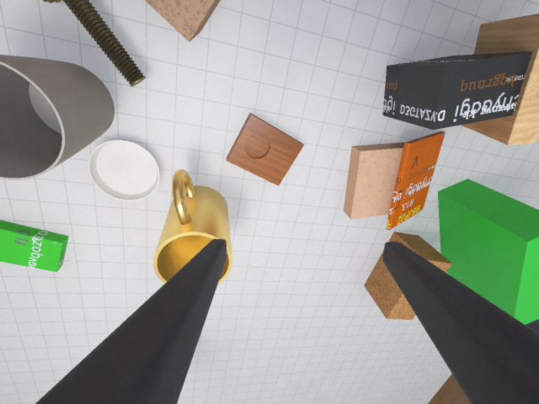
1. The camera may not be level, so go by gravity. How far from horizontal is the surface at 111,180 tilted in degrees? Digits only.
0
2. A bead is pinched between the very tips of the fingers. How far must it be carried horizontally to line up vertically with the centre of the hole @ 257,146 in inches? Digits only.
0.4
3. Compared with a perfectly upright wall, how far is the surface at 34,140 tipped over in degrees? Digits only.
2
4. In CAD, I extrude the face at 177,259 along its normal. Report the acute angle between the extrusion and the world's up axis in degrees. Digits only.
90
